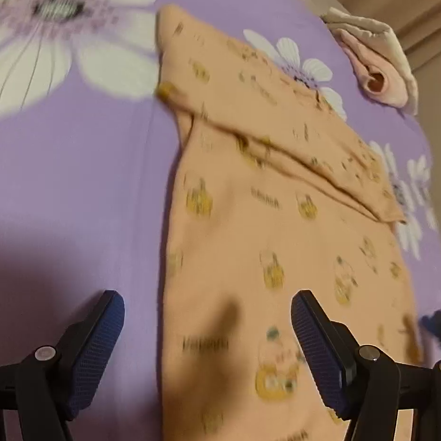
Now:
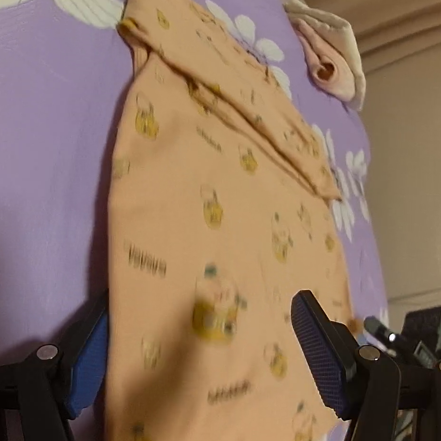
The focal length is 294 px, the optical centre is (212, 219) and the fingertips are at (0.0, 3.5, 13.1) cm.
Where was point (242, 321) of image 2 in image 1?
[302, 375]
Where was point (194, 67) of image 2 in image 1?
[241, 122]
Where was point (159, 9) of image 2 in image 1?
[195, 60]
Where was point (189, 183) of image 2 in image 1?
[248, 252]
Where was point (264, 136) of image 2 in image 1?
[321, 176]
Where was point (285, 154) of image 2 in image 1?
[345, 189]
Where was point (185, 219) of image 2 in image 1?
[246, 291]
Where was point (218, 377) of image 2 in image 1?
[277, 430]
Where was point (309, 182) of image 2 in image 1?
[371, 211]
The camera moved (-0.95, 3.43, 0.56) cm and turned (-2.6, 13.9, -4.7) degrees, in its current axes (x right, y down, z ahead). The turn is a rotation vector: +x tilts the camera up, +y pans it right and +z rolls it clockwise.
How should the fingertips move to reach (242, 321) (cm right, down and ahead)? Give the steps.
In image 1: (302, 375)
Lens distortion: too large to triangulate
Depth ≈ 16.7 cm
Right of the camera ≈ 1.8 cm
Down from the camera ≈ 6.1 cm
Offset = (right, down, depth) - fingertips = (1.8, 6.1, 16.7) - (0.0, 3.5, 13.1) = (1.8, 2.6, 3.6) cm
Between the fingers? no
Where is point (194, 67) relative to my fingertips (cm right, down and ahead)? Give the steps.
In image 1: (241, 122)
Lens distortion: too large to triangulate
Depth ≈ 20.5 cm
Right of the camera ≈ -1.3 cm
Down from the camera ≈ -11.7 cm
Offset = (right, down, depth) - fingertips = (-1.3, -11.7, 20.5) - (0.0, 3.5, 13.1) = (-1.3, -15.2, 7.4) cm
Between the fingers? no
